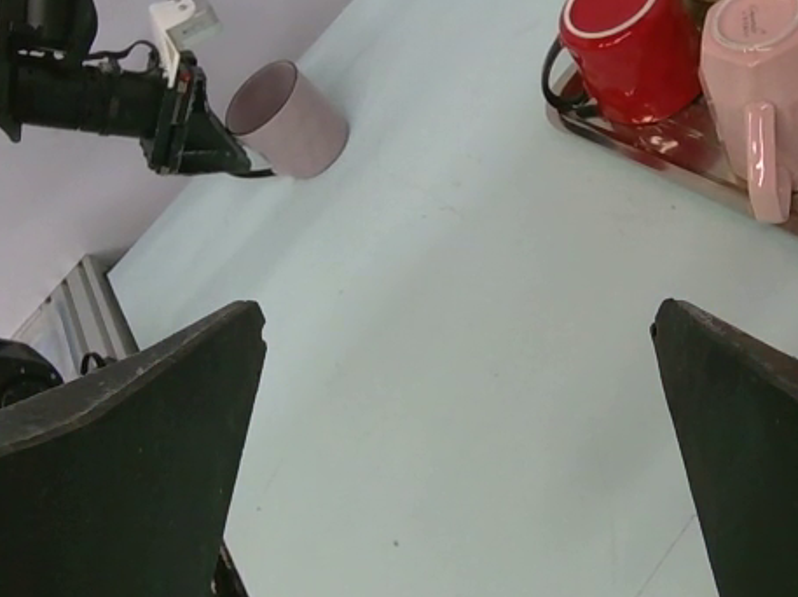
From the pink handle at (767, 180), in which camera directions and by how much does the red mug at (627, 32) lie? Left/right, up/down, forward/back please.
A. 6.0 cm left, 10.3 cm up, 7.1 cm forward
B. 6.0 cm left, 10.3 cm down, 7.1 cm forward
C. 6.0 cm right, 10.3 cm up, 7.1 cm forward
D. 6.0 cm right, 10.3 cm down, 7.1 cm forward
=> A. 6.0 cm left, 10.3 cm up, 7.1 cm forward
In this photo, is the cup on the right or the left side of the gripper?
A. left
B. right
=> B. right
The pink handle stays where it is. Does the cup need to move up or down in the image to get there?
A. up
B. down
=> B. down
